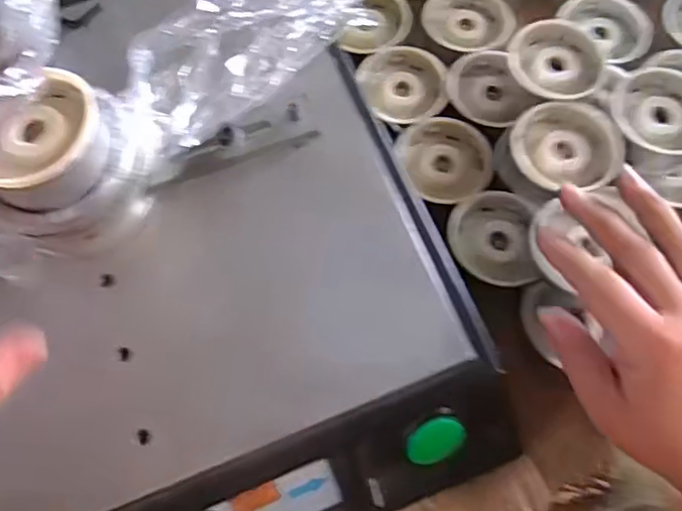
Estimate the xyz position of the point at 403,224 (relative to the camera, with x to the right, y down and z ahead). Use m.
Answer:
(0.038, -0.021, 0.394)

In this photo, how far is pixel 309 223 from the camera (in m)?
0.396

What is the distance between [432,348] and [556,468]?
129mm

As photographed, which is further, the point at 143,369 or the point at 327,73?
the point at 327,73

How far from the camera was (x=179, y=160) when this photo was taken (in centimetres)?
37.0

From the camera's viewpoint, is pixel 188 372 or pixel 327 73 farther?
pixel 327 73

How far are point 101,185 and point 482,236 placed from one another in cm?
25.3

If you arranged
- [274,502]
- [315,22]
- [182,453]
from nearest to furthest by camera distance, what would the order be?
[182,453]
[274,502]
[315,22]

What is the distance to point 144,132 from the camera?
363mm

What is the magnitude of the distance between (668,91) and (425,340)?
0.262 metres

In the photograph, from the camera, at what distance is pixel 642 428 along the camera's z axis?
1.140 feet

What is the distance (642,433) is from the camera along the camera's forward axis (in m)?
0.348

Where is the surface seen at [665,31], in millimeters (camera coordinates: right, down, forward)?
(262, -181, 498)

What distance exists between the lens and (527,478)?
1.373ft

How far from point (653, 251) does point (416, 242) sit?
0.129 metres

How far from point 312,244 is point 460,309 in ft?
0.312

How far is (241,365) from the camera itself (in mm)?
371

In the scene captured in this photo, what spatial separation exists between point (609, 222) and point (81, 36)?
368 mm

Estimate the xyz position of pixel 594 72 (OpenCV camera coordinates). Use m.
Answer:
(0.184, -0.134, 0.452)

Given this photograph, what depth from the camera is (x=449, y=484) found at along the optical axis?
421 mm

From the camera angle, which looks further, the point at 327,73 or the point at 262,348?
the point at 327,73

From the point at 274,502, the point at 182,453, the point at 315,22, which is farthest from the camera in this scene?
the point at 315,22

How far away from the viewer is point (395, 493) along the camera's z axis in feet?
1.352
